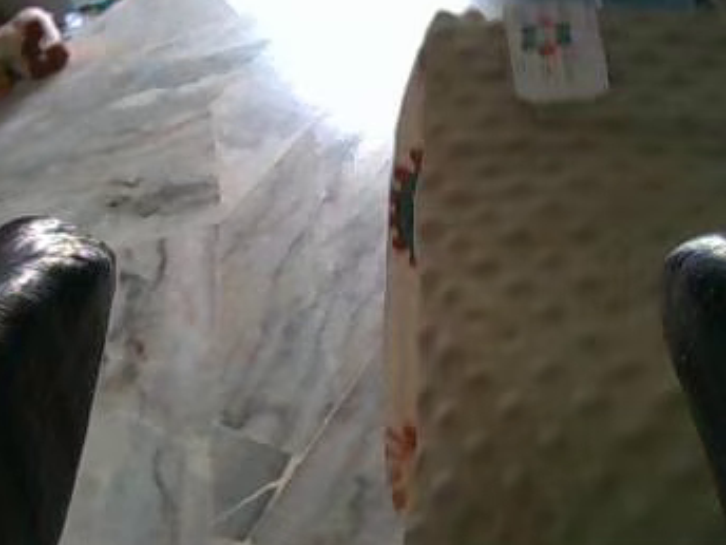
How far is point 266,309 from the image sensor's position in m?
1.02

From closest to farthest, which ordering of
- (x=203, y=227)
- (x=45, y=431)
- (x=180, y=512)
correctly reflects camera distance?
(x=45, y=431) < (x=180, y=512) < (x=203, y=227)

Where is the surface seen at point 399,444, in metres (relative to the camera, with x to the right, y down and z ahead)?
(0.015, 0.067, 0.343)

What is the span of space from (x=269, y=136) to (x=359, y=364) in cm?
47.3

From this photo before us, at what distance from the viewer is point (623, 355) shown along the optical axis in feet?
1.05

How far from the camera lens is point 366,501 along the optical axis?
827 millimetres

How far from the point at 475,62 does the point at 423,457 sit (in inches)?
7.77

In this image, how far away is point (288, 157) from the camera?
122.7cm

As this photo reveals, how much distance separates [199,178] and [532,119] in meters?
0.90

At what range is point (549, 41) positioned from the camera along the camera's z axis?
410 mm

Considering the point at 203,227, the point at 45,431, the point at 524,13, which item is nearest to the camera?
the point at 45,431

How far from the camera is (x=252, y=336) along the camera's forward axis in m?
0.99

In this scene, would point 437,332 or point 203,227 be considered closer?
point 437,332

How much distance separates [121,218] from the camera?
3.983 feet

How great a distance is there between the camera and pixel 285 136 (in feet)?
4.14

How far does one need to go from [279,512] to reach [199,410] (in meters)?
0.16

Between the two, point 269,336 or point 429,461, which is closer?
point 429,461

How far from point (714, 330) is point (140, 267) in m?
1.08

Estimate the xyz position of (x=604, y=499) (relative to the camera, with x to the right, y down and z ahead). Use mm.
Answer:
(83, 78, 305)

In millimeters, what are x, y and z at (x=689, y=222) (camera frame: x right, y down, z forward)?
(132, -20, 354)

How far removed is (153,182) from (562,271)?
1.00 metres

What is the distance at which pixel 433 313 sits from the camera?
1.180ft

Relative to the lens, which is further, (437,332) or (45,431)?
(437,332)
